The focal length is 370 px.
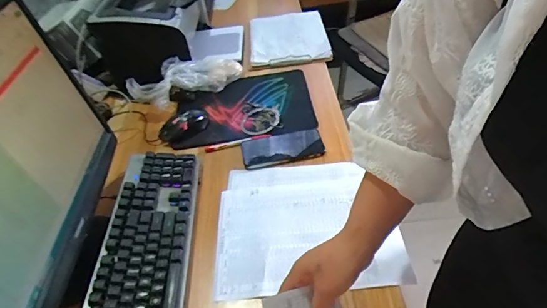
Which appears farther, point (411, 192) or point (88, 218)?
point (88, 218)

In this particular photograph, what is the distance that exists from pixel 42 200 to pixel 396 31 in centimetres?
51.0

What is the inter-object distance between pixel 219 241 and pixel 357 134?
323 millimetres

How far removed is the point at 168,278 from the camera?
0.54 metres

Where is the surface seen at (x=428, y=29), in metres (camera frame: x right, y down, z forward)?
(0.137, -0.110, 0.331)

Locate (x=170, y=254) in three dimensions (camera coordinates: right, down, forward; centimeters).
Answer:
(-15.5, 15.1, 56.4)

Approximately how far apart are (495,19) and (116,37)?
85.1 centimetres

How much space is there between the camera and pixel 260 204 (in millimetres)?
663

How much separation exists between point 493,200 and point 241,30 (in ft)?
3.11

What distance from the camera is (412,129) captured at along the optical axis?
15.07 inches

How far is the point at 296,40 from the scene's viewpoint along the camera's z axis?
1.09 metres

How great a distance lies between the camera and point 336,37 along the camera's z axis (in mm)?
1938

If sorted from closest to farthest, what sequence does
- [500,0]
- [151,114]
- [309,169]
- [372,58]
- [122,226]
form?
[500,0] < [122,226] < [309,169] < [151,114] < [372,58]

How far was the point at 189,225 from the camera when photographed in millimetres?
612

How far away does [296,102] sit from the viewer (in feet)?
2.88

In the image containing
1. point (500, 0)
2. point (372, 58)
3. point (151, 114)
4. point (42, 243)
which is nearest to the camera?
point (500, 0)

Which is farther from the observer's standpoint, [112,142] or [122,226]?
[112,142]

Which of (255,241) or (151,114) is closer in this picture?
(255,241)

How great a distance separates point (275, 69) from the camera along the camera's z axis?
992 millimetres

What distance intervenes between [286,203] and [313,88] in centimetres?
35.8

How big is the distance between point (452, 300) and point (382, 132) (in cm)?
39.8

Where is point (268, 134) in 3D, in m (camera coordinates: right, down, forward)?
(-0.011, -0.040, 0.786)

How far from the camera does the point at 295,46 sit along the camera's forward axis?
1.06 metres
